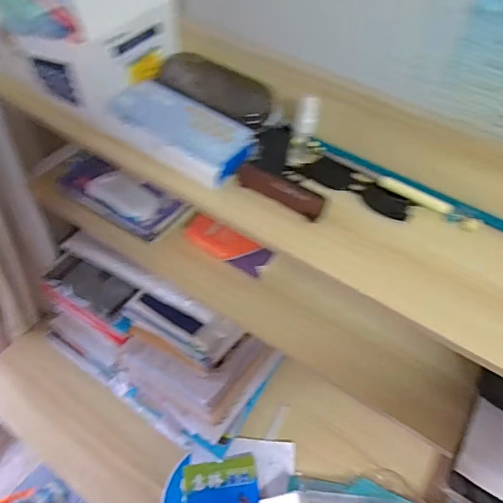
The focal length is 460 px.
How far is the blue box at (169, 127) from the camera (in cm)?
57.6
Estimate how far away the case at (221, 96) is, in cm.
60.7
